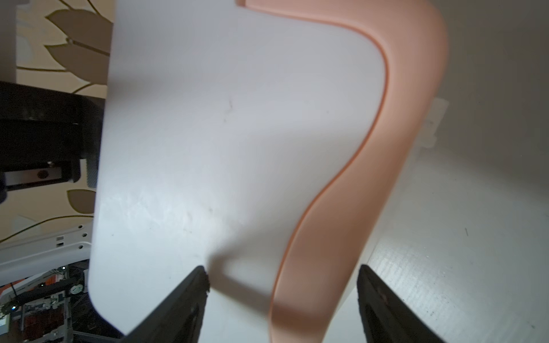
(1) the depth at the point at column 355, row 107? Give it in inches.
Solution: About 2.6 in.
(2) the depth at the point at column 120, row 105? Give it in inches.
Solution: About 3.8 in.
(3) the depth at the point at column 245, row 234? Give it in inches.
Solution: About 3.5 in.
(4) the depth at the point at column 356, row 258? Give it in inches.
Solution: About 3.4 in.
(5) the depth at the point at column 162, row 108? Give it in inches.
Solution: About 3.6 in.
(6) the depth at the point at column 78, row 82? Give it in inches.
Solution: About 19.3 in.
